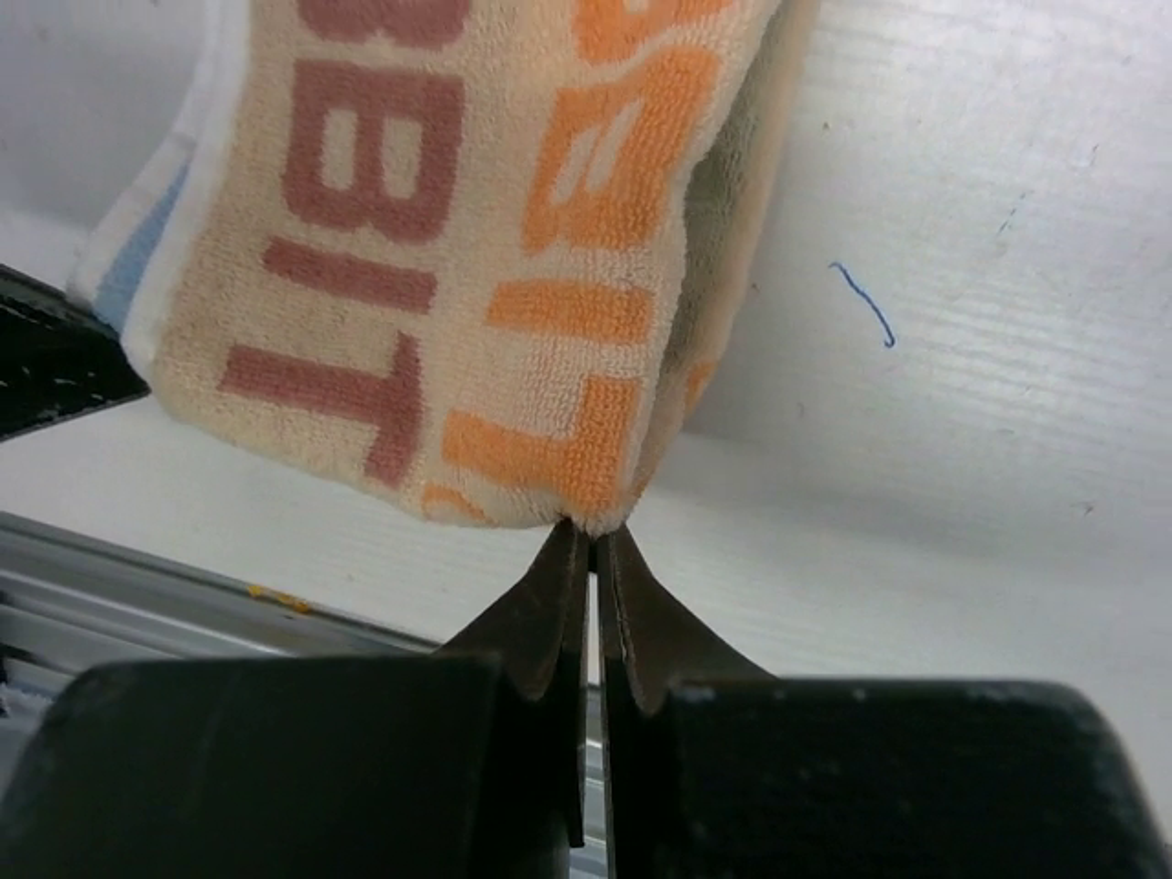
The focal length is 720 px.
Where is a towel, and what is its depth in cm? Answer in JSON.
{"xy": [442, 275], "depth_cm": 15.8}
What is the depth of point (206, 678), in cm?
3.4
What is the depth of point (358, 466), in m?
0.15
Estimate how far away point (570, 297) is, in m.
0.13
